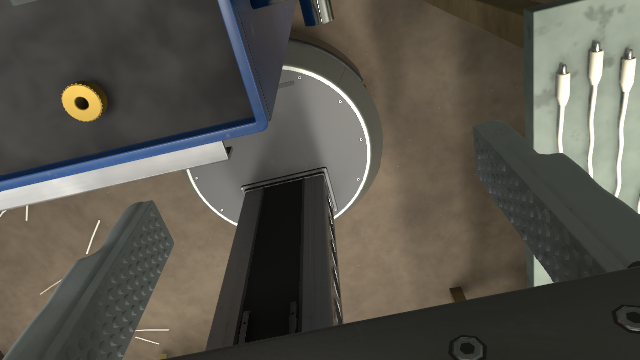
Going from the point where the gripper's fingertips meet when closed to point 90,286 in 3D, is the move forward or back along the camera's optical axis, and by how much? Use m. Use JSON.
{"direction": "back", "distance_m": 0.038}

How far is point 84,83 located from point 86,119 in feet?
0.080

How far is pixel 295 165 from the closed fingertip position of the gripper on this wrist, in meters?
0.971

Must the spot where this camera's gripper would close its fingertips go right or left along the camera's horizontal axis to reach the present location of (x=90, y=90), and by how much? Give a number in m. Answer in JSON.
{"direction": "left", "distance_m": 0.150}

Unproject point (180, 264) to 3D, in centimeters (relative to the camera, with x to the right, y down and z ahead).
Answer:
(-50.5, 30.6, 158.2)

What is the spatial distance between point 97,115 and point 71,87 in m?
0.023

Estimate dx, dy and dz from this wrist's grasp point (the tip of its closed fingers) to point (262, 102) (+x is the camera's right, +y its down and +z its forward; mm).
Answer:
(-38, -57, 152)

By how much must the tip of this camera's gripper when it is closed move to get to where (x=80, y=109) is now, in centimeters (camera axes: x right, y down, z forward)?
(-16.0, -5.0, 14.3)

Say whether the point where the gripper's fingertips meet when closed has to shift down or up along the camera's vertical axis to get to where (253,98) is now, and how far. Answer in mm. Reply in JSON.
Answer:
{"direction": "up", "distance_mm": 59}

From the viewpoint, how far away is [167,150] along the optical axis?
0.317 metres

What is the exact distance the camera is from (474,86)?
1.295 metres

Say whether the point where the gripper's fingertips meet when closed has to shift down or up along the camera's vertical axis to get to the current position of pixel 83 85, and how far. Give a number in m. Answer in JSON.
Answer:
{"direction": "up", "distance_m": 0.065}

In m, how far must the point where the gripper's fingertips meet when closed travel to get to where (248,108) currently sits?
0.177

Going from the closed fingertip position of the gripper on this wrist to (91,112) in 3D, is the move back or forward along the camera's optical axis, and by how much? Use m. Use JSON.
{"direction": "forward", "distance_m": 0.144}

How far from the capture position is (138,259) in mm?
135

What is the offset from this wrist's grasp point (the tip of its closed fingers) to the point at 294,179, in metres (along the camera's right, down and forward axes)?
(-0.063, -0.004, 0.967)

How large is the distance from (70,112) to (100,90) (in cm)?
2.5

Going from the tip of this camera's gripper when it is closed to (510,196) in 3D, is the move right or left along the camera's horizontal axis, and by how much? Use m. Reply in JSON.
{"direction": "right", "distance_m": 0.054}

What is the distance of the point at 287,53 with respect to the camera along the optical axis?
3.350ft

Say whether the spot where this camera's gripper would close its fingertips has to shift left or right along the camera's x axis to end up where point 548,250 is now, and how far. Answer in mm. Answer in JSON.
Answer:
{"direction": "right", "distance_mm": 55}
